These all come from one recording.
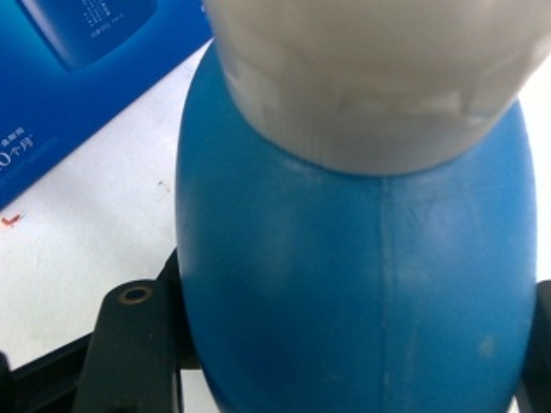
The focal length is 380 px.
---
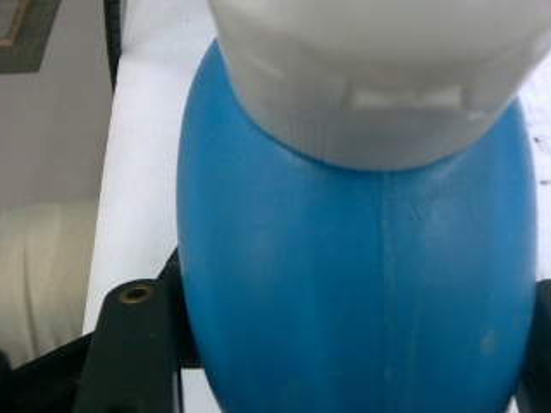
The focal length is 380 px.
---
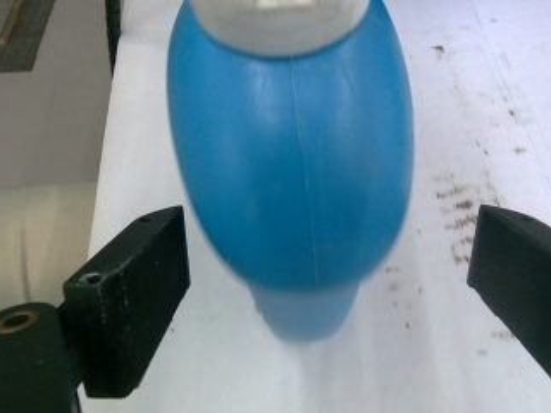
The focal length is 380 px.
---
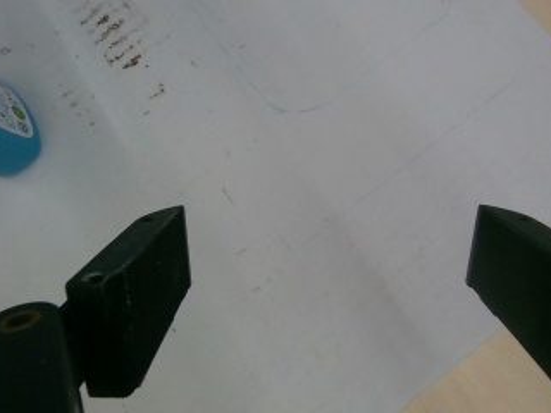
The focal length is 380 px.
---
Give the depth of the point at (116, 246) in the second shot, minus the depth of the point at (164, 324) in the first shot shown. 16.8 cm
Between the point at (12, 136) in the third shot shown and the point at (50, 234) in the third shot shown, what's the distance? 89.9 cm
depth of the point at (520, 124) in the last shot 25.9 cm
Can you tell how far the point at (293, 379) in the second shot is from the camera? 6.1 cm
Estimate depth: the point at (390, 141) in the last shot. 26.5 cm
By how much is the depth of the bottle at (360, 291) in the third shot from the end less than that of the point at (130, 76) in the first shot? 18.8 cm
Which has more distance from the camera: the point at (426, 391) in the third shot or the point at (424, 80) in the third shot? The point at (424, 80) in the third shot
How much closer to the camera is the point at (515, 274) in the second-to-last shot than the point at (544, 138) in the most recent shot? 17.5 cm
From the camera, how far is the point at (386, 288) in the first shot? 5.8 cm
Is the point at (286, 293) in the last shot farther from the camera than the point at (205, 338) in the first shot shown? Yes
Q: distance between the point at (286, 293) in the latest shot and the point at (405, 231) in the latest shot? 9.2 cm
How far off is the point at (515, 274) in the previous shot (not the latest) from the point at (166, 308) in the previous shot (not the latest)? 8.0 cm
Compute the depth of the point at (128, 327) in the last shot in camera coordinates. 7.0 cm
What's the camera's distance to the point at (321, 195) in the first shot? 6.0 cm
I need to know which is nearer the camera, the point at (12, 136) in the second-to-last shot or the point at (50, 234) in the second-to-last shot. The point at (50, 234) in the second-to-last shot
